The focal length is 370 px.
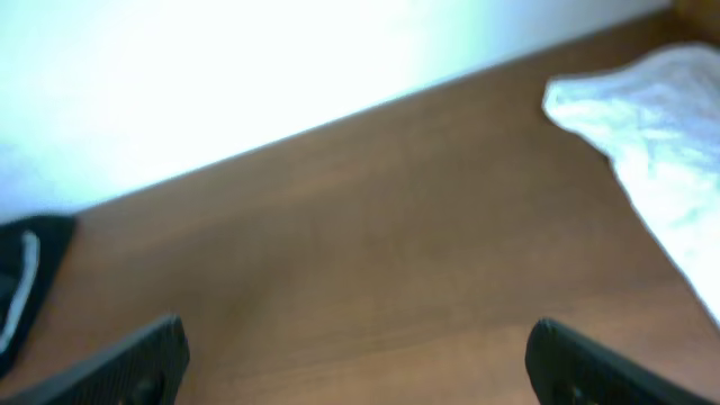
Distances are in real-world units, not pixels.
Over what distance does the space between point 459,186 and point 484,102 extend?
0.560ft

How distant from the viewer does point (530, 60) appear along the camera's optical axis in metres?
0.623

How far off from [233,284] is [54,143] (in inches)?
15.70

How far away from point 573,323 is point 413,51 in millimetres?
452

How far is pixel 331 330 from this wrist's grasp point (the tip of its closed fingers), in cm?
38.5

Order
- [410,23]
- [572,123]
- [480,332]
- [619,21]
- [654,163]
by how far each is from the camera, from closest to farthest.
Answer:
[480,332] → [654,163] → [572,123] → [410,23] → [619,21]

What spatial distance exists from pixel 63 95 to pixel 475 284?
0.648 m

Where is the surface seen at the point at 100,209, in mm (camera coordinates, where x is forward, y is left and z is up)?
(712, 504, -17)

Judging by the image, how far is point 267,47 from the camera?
0.548 metres

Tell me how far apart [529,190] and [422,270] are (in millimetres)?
181

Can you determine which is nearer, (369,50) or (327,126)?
(369,50)

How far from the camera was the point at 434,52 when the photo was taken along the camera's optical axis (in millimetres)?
605

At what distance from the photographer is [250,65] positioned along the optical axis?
0.565 meters

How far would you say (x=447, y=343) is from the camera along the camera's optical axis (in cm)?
41.2

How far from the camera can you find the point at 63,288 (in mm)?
621

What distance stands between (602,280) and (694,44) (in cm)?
41.4

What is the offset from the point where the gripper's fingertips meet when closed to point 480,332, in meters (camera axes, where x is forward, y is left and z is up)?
(0.313, -0.140, -0.113)

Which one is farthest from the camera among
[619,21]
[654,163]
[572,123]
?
[619,21]

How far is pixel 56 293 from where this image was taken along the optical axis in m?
0.619

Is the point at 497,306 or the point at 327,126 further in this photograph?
the point at 327,126

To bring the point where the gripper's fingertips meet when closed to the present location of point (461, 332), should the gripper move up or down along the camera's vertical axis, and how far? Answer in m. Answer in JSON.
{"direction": "down", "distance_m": 0.115}

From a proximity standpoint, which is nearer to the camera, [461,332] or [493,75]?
[461,332]

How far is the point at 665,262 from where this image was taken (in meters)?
0.398

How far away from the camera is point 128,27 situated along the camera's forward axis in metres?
0.489

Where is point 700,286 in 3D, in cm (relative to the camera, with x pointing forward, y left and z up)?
(37.5, -35.6, -8.8)

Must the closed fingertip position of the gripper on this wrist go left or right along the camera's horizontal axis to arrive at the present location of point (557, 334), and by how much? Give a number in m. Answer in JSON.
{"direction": "right", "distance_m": 0.046}

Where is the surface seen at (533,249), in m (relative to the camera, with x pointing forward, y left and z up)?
(0.444, -0.216, -0.059)
